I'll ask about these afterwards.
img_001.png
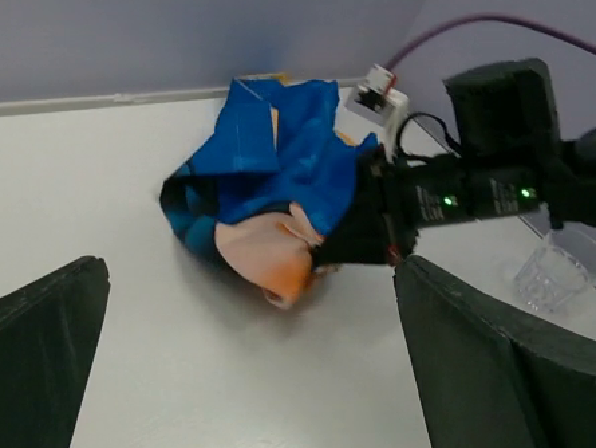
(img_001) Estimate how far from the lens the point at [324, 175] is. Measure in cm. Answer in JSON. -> {"estimate_cm": 67.3}
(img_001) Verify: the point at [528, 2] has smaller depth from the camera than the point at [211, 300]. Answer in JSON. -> {"estimate": false}
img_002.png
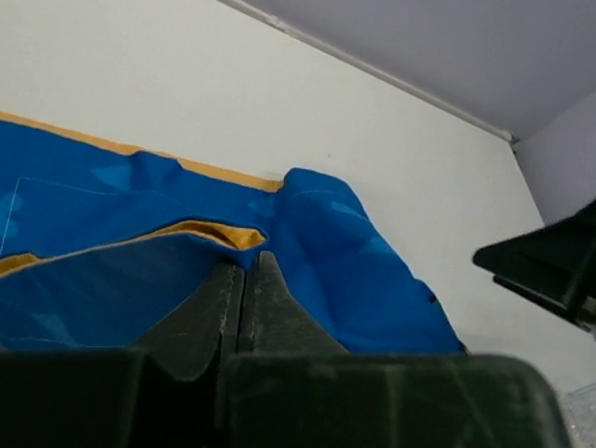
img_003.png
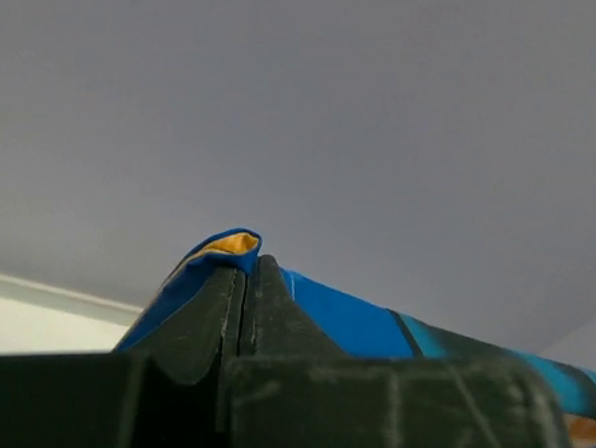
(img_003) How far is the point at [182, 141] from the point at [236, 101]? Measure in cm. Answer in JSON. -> {"estimate_cm": 6.7}
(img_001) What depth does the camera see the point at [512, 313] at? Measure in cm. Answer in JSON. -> {"estimate_cm": 10.1}
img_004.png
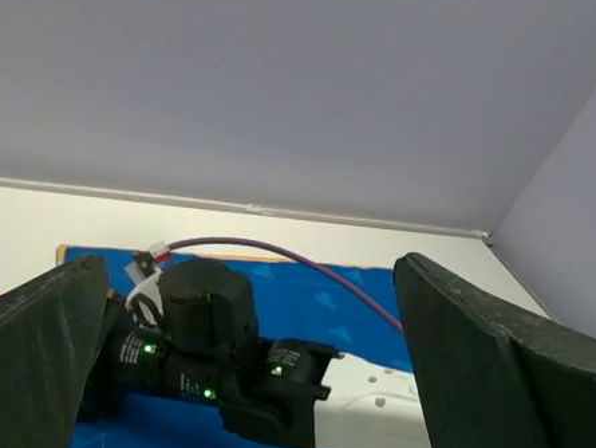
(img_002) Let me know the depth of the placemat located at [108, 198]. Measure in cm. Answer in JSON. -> {"estimate_cm": 39.1}
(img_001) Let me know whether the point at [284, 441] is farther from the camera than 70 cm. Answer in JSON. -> {"estimate": false}
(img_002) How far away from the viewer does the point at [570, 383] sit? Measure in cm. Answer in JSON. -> {"estimate_cm": 66.5}
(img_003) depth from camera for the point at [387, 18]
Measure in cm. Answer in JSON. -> {"estimate_cm": 46.3}
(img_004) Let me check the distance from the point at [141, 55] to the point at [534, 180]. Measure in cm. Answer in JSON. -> {"estimate_cm": 78.8}
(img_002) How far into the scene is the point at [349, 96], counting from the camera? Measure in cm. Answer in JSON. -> {"estimate_cm": 69.0}
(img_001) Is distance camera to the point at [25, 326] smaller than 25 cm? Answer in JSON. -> {"estimate": true}
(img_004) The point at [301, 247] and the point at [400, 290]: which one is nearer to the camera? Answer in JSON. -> {"estimate": "point at [400, 290]"}
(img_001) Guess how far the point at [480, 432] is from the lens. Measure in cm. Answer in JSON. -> {"estimate_cm": 9.6}
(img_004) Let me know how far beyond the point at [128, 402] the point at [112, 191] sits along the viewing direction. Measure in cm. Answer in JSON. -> {"estimate_cm": 26.5}
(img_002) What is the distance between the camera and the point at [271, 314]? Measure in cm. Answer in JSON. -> {"estimate_cm": 9.8}
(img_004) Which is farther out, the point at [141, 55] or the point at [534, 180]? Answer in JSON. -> {"estimate": "point at [534, 180]"}
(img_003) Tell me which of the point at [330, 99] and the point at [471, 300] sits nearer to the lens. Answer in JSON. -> {"estimate": "point at [330, 99]"}
